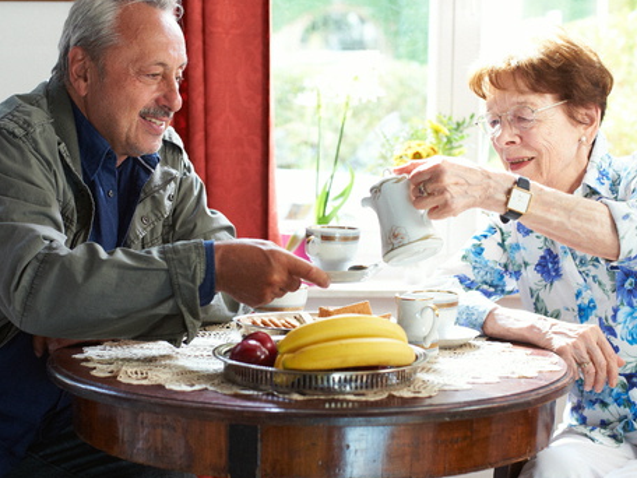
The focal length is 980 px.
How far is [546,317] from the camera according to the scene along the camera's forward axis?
197 cm

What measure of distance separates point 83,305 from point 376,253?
6.19 ft

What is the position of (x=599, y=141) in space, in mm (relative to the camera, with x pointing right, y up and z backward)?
(629, 217, -2188)

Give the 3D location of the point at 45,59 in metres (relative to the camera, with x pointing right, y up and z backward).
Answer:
(-0.85, 0.56, -3.01)

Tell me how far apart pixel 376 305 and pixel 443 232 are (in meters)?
0.38

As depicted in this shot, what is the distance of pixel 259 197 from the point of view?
3001 mm

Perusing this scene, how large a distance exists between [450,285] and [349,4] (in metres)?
1.43

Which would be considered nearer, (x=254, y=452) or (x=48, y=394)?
(x=254, y=452)

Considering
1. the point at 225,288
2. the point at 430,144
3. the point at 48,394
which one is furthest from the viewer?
the point at 430,144

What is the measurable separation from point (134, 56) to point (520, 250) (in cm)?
95

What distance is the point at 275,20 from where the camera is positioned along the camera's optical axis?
10.7ft

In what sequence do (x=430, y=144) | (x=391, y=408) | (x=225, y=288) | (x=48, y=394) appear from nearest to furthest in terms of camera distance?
(x=391, y=408)
(x=225, y=288)
(x=48, y=394)
(x=430, y=144)

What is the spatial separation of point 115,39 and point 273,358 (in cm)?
85

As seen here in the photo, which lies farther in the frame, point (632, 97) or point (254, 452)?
point (632, 97)

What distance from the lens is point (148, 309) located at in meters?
1.56

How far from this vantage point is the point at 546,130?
2123 millimetres

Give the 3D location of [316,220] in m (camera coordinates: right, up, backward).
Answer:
(-0.01, 0.06, -3.07)

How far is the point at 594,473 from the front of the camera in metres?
1.93

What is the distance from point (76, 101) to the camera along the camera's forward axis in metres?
2.03

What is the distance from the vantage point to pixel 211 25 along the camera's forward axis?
2.93 meters

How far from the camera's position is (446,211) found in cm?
185

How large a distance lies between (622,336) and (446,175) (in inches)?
20.8

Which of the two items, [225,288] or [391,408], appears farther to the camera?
[225,288]
